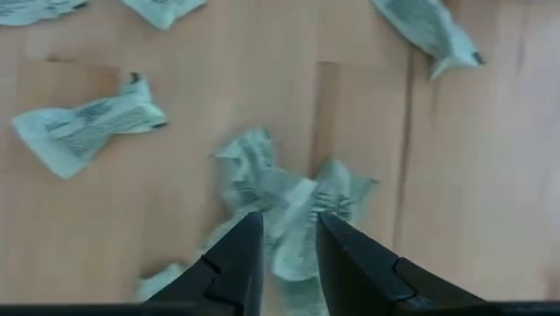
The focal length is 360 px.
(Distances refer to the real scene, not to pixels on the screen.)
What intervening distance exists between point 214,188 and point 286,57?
0.222 ft

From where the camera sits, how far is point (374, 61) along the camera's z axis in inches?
6.79

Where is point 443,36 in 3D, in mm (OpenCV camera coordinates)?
(72, -54, 165)

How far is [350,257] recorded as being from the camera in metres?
0.075

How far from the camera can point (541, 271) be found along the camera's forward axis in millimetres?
179

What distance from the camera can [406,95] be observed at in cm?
17.4

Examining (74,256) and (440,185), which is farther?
(440,185)

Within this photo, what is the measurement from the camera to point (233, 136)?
0.164 metres

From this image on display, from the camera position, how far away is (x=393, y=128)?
17.3 centimetres

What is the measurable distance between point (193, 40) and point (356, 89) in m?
0.077

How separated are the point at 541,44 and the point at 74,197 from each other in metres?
0.231

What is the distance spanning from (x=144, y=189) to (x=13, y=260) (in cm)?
6.5

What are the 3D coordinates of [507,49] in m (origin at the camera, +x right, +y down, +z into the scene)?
(0.109, -0.052, 0.181)

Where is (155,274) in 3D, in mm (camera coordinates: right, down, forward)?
(-56, 52, 157)

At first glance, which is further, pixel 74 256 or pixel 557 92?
pixel 557 92

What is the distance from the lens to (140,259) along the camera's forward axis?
0.157 m

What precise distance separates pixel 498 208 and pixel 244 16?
150 mm

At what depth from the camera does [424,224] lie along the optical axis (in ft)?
0.566

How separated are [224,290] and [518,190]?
0.171 metres

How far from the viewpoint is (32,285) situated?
0.151m
